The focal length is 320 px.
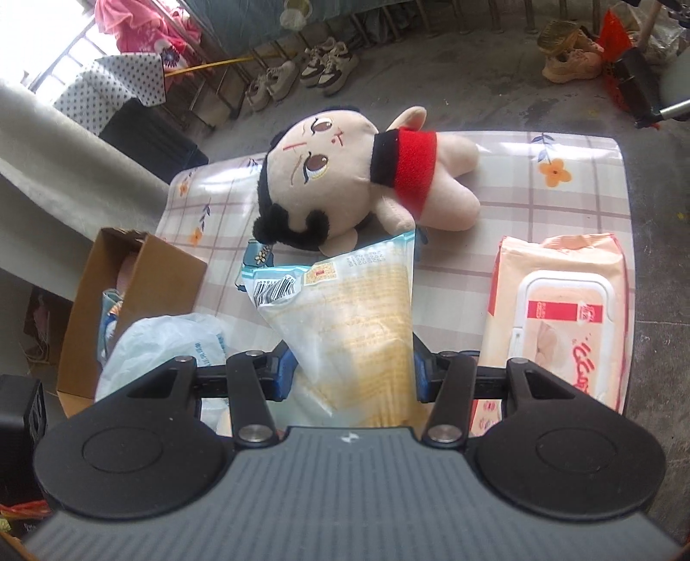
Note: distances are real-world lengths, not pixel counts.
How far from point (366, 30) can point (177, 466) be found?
63.08 inches

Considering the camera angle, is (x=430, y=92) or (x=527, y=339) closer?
(x=527, y=339)

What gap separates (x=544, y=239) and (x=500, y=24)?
1293mm

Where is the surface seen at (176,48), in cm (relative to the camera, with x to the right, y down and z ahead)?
(-97.6, -122.0, 133.1)

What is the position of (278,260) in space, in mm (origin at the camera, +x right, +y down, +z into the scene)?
(-87, -4, 398)

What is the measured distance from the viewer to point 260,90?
1.380 meters

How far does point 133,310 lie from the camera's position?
1.233ft

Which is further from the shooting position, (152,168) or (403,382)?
(152,168)

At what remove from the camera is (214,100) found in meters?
1.554

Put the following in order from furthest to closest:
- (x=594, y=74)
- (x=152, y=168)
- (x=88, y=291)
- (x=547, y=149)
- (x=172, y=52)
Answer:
(x=172, y=52), (x=152, y=168), (x=594, y=74), (x=88, y=291), (x=547, y=149)

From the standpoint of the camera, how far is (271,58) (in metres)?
1.498

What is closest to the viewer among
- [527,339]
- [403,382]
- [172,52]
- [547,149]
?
[403,382]

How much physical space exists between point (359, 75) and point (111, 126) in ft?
3.379

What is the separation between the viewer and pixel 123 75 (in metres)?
0.891

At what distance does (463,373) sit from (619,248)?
21.2 centimetres

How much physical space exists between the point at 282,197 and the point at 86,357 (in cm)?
61.3

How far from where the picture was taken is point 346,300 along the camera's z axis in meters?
0.136

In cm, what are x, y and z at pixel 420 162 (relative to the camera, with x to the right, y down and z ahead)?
(6.5, -9.2, 27.8)

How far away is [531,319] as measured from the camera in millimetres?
203

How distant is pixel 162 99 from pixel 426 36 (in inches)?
46.56

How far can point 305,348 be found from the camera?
130mm

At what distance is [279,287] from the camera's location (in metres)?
0.143

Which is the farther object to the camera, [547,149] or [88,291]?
[88,291]
